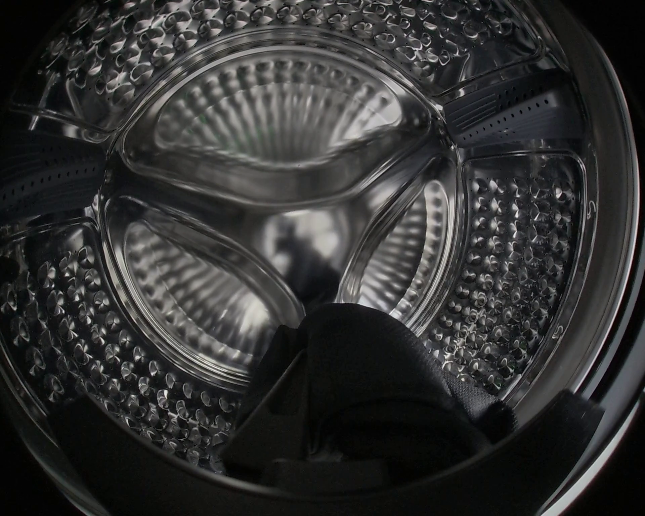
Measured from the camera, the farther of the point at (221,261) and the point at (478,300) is the point at (478,300).
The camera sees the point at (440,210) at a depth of 9.1 inches.
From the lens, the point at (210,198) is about 5.5 inches away.
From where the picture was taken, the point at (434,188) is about 8.5 inches away.
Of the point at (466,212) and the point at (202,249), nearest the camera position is the point at (202,249).
